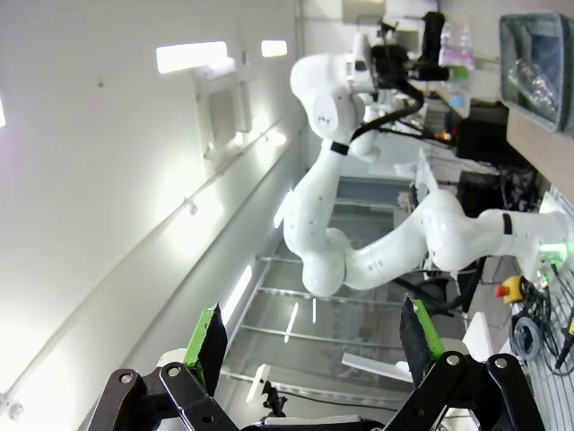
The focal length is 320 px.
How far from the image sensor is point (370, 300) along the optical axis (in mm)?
3787

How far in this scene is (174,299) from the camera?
228.8cm

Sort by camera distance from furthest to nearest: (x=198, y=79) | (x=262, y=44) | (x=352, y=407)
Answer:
1. (x=262, y=44)
2. (x=352, y=407)
3. (x=198, y=79)

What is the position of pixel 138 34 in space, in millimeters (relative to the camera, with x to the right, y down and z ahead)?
(-855, -1097, 1575)

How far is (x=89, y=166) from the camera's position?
1.42 meters

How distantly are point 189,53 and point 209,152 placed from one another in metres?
0.81

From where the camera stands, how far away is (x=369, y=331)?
11.541ft

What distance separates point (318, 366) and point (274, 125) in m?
2.90

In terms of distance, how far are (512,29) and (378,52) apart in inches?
15.10

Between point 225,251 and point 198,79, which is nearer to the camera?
point 198,79

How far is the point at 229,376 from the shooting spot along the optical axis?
116.28 inches

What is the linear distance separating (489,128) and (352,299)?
2.71m

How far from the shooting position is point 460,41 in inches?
18.33

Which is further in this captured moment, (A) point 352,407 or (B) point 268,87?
(B) point 268,87

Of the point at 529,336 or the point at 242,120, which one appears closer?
the point at 529,336

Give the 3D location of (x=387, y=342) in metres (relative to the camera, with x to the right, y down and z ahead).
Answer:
(1.142, 1.331, 3.363)

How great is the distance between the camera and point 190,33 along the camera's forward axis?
208.5 centimetres

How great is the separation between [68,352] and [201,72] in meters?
2.11

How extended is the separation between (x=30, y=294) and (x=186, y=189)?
1403 mm

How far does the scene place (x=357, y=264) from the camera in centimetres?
83.1

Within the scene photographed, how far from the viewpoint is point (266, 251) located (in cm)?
410.9

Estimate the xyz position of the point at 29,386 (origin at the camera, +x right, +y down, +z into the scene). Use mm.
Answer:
(-1179, 758, 1038)

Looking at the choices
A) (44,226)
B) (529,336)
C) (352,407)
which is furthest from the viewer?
(352,407)
